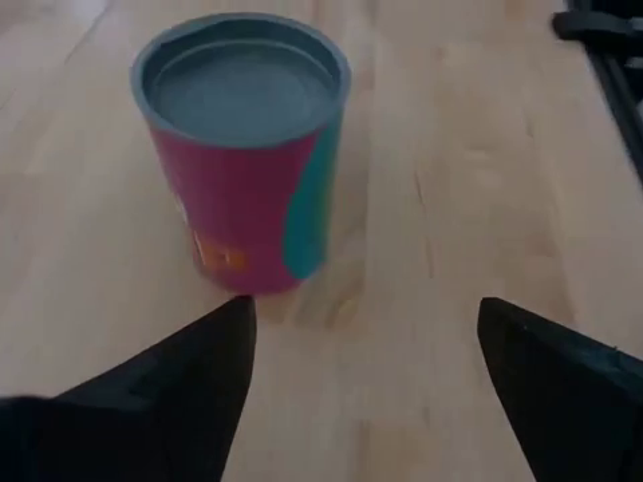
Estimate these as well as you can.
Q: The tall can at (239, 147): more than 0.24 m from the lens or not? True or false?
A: False.
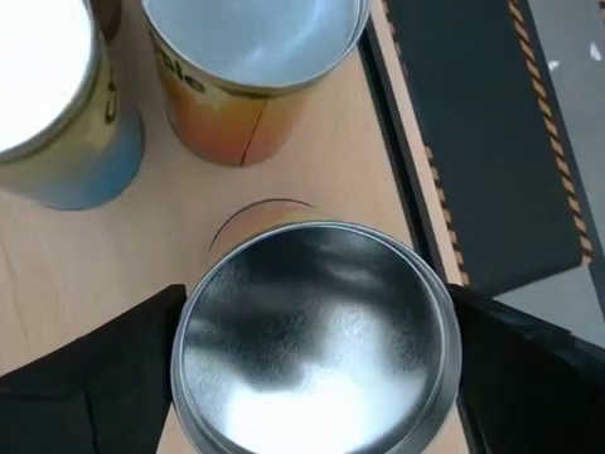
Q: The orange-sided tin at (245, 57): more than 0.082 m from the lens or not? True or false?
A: True.
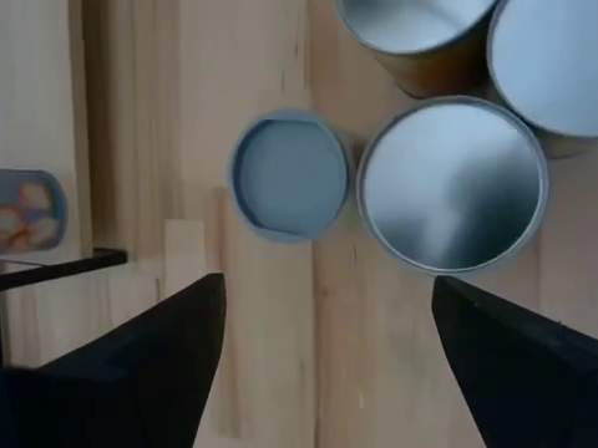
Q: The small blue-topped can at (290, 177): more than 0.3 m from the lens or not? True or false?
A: False.
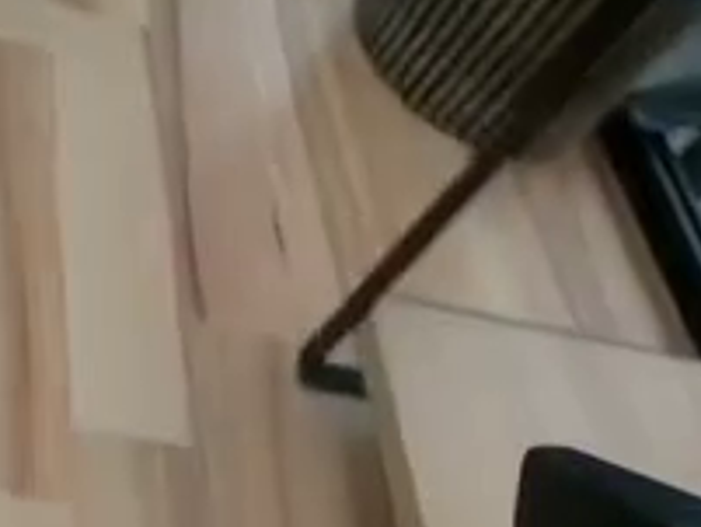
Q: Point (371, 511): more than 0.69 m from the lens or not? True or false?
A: False.
